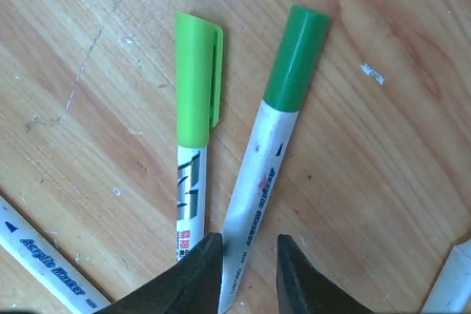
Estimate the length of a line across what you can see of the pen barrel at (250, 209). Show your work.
Physical size: about 1.2 cm
Endpoints: (230, 203), (263, 214)
Apparent size = sqrt((263 - 230)^2 + (214 - 203)^2) = 35 px
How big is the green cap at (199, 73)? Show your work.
Physical size: about 4.0 cm
Endpoints: (199, 18), (199, 146)
Apparent size = 146 - 18 = 128 px
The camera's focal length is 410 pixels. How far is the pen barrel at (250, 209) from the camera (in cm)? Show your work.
Distance from the camera = focal length * physical size / apparent size = 410 * 1.2 / 35 = 14.1 cm
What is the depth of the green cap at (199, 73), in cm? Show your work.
Distance from the camera = focal length * physical size / apparent size = 410 * 4.0 / 128 = 12.8 cm
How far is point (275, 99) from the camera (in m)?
0.128
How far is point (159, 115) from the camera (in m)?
0.144
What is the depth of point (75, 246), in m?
0.172
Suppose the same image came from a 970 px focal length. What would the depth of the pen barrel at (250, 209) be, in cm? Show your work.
Distance from the camera = focal length * physical size / apparent size = 970 * 1.2 / 35 = 33.3 cm
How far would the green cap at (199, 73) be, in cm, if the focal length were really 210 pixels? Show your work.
Distance from the camera = focal length * physical size / apparent size = 210 * 4.0 / 128 = 6.6 cm
